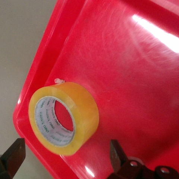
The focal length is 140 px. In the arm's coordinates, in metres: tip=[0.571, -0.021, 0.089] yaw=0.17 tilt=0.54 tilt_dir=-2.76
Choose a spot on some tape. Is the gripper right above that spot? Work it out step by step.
Tape: at (64, 117)
Where the gripper would land: (88, 124)
Offset right in the picture: about -0.069 m
Offset up in the picture: about -0.018 m (as if seen from straight overhead; perspective puts the point's pixel above the landing spot)
Picture right, in the arm's axes = (cos(yaw), sin(yaw)) = (cos(0.17), sin(0.17)) = (0.986, 0.169)
Picture up, in the arm's axes = (-sin(yaw), cos(yaw)) = (-0.169, 0.986)
Move = offset right * picture right + offset up * picture up = -0.069 * (0.986, 0.169) + (-0.018) * (-0.169, 0.986) = (-0.065, -0.029) m
New position = tip + move = (0.571, -0.021) + (-0.065, -0.029) = (0.506, -0.050) m
Distance to move = sqrt((-0.065)^2 + (-0.029)^2) = 0.071 m
Lined up (within 0.02 m)? 0.071 >= 0.02, so no
